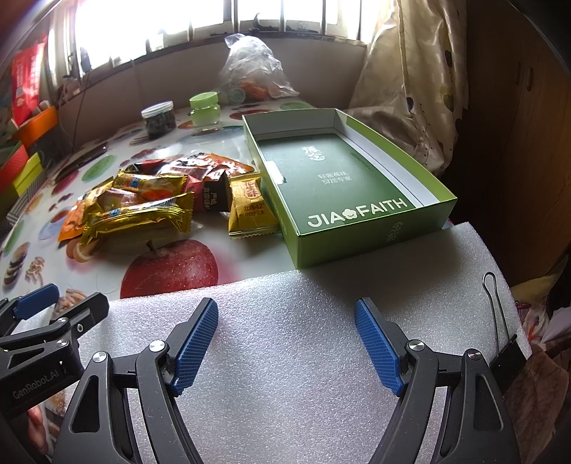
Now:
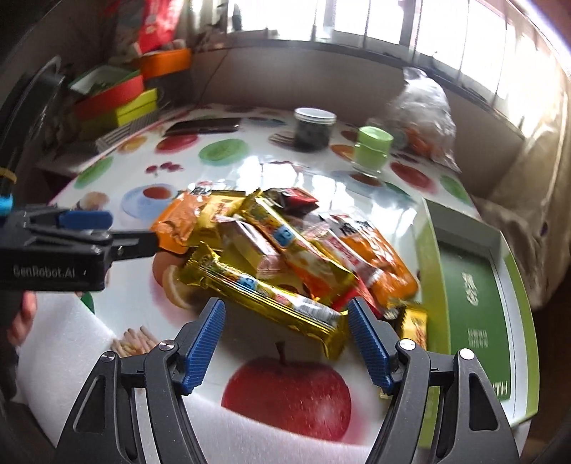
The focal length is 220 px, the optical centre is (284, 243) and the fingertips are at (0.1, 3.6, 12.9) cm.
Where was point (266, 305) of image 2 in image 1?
[126, 216]
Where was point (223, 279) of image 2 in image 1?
[101, 220]
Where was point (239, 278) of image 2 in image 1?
[110, 214]
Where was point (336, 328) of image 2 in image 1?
[176, 206]
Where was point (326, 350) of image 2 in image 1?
[177, 226]
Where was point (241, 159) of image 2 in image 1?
[110, 166]
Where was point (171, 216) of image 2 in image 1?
[71, 218]
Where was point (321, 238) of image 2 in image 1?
[162, 171]
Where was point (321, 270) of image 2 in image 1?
[161, 184]
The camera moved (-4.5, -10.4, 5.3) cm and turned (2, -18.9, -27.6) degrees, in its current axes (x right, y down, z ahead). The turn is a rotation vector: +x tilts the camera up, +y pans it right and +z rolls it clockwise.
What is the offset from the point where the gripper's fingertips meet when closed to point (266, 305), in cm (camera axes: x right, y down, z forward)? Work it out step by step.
In image 1: (126, 216)
Lens distortion: too large to triangulate
Estimated depth: about 13.4 cm
Right of the camera: about -1.2 cm
Down from the camera: about 3.9 cm
Offset = (right, down, depth) - fingertips = (-1.2, 3.9, 13.4) - (0.1, 3.6, 12.9) = (-1.3, 0.3, 0.5) cm
Would closing now pinch that exact spot? yes
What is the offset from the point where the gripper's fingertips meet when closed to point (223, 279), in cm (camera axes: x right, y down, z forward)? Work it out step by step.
In image 1: (101, 220)
Lens distortion: too large to triangulate
Estimated depth: about 14.5 cm
Right of the camera: about -4.2 cm
Down from the camera: about 2.5 cm
Offset = (right, down, depth) - fingertips = (-4.2, 2.5, 14.5) - (0.1, 3.6, 12.9) = (-4.3, -1.1, 1.6) cm
Would closing now pinch that exact spot? no
